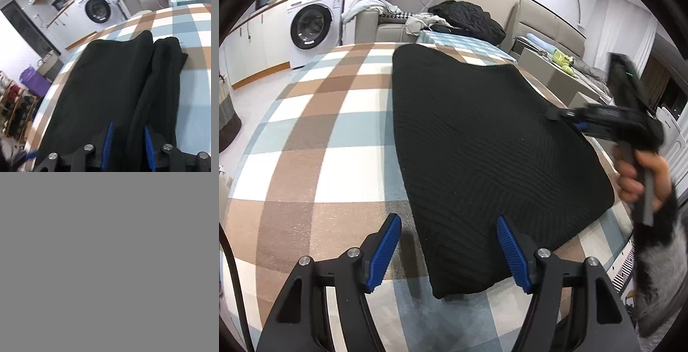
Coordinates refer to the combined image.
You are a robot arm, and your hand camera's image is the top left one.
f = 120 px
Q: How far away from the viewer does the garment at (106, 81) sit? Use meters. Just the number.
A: 0.227
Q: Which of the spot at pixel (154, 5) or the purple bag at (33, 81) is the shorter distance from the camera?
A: spot at pixel (154, 5)
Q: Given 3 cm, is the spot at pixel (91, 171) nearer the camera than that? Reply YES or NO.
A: NO
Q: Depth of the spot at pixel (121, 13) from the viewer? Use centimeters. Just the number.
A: 182.2
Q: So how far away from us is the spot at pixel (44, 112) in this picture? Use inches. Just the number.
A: 15.9
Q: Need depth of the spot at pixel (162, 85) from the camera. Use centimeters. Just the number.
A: 14.8
